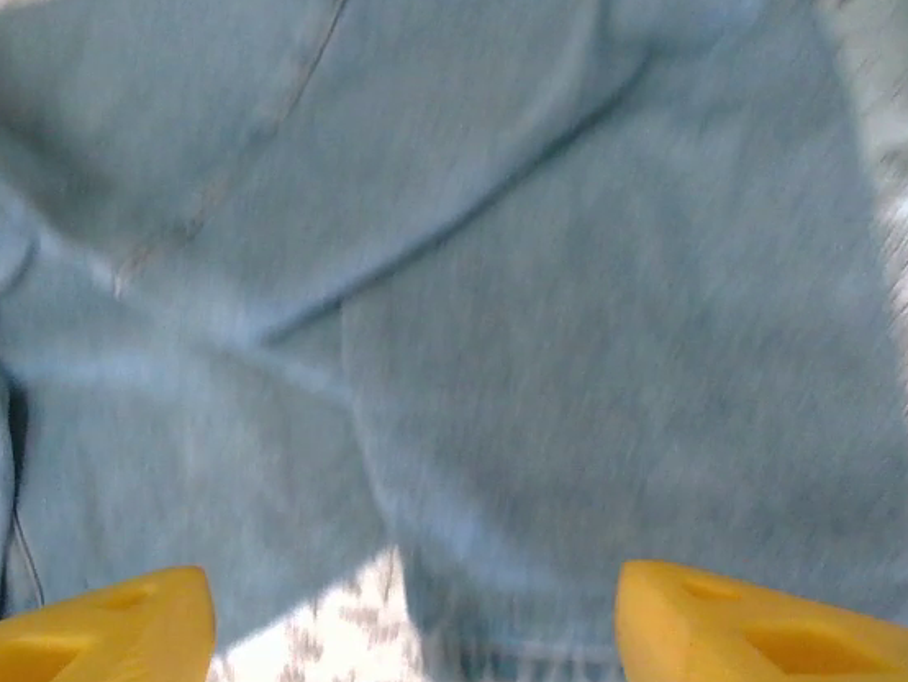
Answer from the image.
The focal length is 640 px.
Q1. How far past the fingertips, in the pointing direction, is the denim? Use a full sentence.
A1. In the gripper's forward direction, the gap from the tips to the denim measures 20 cm.

Q2. You're trying to reach the denim. Move left or right? Use a full sentence.
A2. To grasp the denim, the jaws have to slide left.

